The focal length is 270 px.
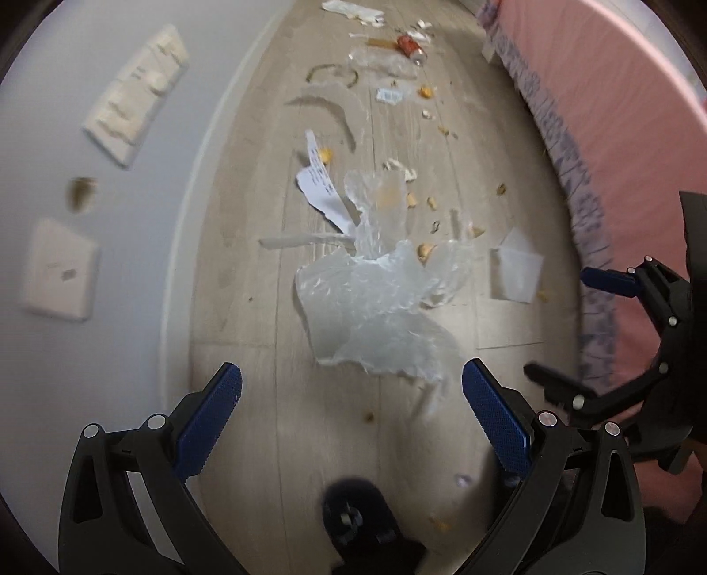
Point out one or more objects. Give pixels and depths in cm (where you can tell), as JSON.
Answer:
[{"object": "crumpled clear plastic bag", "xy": [376, 304]}, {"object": "grey wall", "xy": [89, 199]}, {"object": "white printed paper slip", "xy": [320, 186], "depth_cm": 47.9}, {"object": "pink bed cover", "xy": [627, 132]}, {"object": "red drink can", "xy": [410, 48]}, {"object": "pale wood floor", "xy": [248, 309], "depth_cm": 42.7}]

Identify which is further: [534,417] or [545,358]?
[545,358]

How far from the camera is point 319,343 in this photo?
1.330ft

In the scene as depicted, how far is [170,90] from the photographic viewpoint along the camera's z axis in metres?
0.268

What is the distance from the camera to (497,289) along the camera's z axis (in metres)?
0.439

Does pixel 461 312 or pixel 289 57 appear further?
pixel 289 57

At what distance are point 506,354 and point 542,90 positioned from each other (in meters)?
0.651

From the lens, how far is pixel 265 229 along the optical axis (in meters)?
0.459

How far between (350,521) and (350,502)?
0.035 m

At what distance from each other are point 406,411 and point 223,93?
0.731 m

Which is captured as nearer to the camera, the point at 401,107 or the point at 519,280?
the point at 519,280

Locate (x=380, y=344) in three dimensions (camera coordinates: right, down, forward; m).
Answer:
(0.042, 0.081, 0.384)

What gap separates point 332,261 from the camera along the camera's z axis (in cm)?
41.7

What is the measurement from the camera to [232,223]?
46.1cm

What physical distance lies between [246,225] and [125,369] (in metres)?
0.320

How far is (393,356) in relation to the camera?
0.385 meters

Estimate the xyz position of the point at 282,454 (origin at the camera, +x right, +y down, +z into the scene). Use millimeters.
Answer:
(-111, 270, 372)

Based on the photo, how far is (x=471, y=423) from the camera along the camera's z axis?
0.387 m
